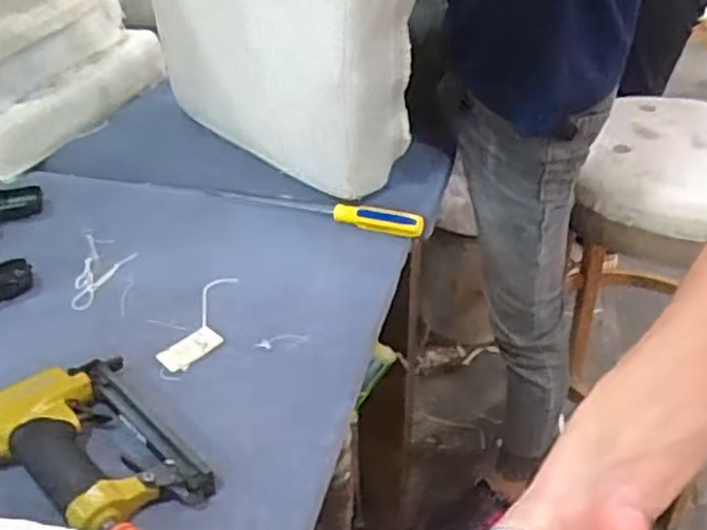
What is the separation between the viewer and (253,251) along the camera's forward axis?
882 millimetres

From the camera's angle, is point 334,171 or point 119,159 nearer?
point 334,171

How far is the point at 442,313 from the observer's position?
1.850 metres

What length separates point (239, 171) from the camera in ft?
3.431

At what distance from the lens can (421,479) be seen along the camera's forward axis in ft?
5.069

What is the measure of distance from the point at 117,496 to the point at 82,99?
77.7 centimetres

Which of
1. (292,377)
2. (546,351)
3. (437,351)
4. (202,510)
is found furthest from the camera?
(437,351)

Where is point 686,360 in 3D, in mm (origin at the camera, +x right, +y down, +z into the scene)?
(176, 50, 393)

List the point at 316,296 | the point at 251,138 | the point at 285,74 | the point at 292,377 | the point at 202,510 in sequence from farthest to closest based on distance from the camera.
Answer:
the point at 251,138 > the point at 285,74 > the point at 316,296 > the point at 292,377 > the point at 202,510

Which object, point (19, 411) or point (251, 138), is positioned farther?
point (251, 138)

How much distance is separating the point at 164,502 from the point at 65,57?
33.02 inches

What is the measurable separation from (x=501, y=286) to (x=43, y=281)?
26.02 inches

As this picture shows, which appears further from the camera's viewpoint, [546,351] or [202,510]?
[546,351]

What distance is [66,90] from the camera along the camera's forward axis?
113.4cm

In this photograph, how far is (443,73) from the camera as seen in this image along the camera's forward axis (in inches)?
38.79

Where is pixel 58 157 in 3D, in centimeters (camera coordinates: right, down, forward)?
(-45.0, -16.5, 108.6)

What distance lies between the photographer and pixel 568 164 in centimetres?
96.4

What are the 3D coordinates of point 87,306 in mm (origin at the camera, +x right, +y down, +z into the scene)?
(-294, 44, 803)

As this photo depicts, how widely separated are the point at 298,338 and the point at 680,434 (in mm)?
435

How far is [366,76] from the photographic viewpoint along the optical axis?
2.737 ft

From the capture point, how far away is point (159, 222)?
3.136 feet

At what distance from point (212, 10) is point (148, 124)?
257 mm

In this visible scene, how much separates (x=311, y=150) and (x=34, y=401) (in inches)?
18.35
